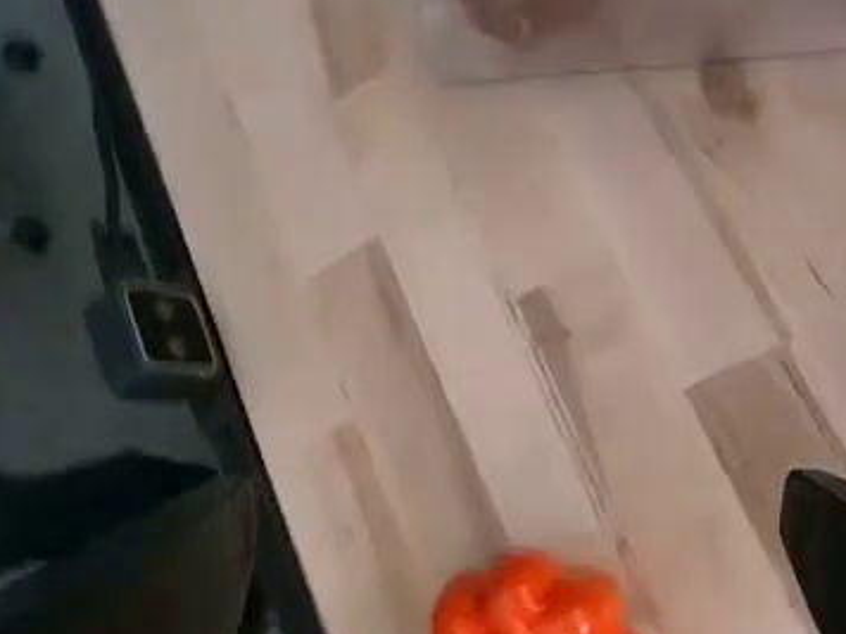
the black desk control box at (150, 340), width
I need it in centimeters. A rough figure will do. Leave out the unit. 5
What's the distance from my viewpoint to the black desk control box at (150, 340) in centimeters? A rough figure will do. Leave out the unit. 33
